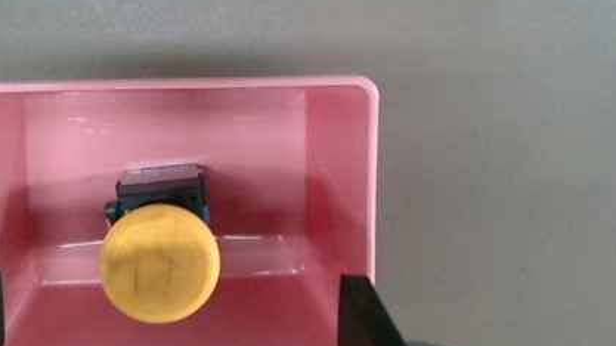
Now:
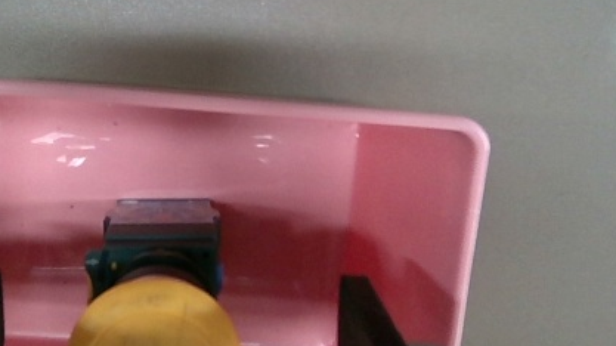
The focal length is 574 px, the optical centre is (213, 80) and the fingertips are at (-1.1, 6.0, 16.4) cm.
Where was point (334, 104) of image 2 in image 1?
[276, 75]
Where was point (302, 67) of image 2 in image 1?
[256, 54]
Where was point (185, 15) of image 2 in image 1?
[162, 24]
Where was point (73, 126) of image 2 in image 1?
[87, 116]
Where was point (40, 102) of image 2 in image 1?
[64, 97]
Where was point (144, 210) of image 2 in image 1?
[145, 175]
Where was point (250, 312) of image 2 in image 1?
[234, 248]
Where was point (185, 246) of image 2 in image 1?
[177, 193]
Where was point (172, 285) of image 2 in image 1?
[166, 208]
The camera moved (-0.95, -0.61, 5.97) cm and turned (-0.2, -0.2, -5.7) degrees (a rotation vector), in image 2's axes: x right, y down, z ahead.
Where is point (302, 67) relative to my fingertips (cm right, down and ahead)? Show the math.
Match in image 1: (256, 54)
Lens distortion: small
Corrected for the turn = (256, 54) rotated by (0.2, 0.2, 5.7) degrees = (260, 56)
Disparity in x = 260 - 302 = -42 px
Pixels from centre = 260 - 213 = 47 px
Depth = (focal length · move right - pixels from centre · move ahead) / disparity = (574 · (-0.95) - 47 · 5.97) / (-42) = (-545.3 - 280.59) / (-42) = -825.89 / (-42) = 19.7 cm
Right of the camera = (x - centre x) · depth / focal length = (302 - 213) · 19.7 / 574 = 3.1 cm
Down from the camera = (y - centre y) · depth / focal length = (67 - 80) · 19.7 / 574 = -0.4 cm
From the fingertips = (right, down, depth) - fingertips = (3.1, -0.4, 19.7) - (-1.1, 6.0, 16.4) = (4.2, -6.4, 3.3) cm
Between the fingers? no
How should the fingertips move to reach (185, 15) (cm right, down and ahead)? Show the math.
Match in image 1: (162, 24)
Lens distortion: small
Corrected for the turn = (162, 24) rotated by (0.2, 0.2, 5.7) degrees = (170, 17)
Disparity in x = 170 - 185 = -15 px
Pixels from centre = 170 - 213 = -43 px
Depth = (focal length · move right - pixels from centre · move ahead) / disparity = (574 · (-0.95) - (-43) · 5.97) / (-15) = (-545.3 - (-256.71)) / (-15) = -288.59 / (-15) = 19.2 cm
Right of the camera = (x - centre x) · depth / focal length = (185 - 213) · 19.2 / 574 = -0.9 cm
Down from the camera = (y - centre y) · depth / focal length = (15 - 80) · 19.2 / 574 = -2.2 cm
From the fingertips = (right, down, depth) - fingertips = (-0.9, -2.2, 19.2) - (-1.1, 6.0, 16.4) = (0.2, -8.2, 2.8) cm
Between the fingers? no
